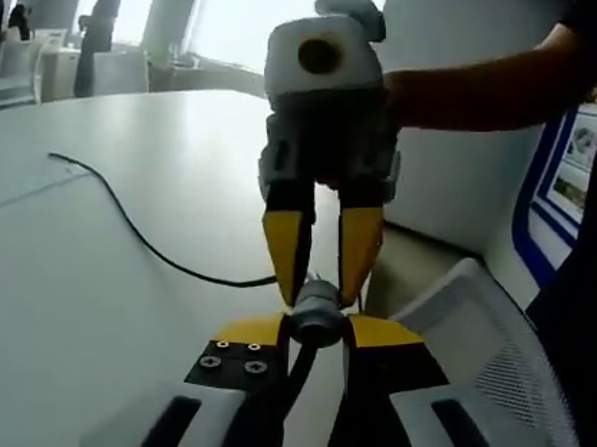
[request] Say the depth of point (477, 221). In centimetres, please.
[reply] It's roughly 218.2 centimetres from the lens.
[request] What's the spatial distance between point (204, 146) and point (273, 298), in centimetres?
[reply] About 59.0 centimetres apart.
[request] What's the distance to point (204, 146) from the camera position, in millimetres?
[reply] 836 millimetres, roughly.
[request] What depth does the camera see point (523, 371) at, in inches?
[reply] Point (523, 371) sits about 7.4 inches away.
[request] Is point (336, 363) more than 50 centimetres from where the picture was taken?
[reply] Nope.
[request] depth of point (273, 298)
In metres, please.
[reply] It's 0.404 metres away.
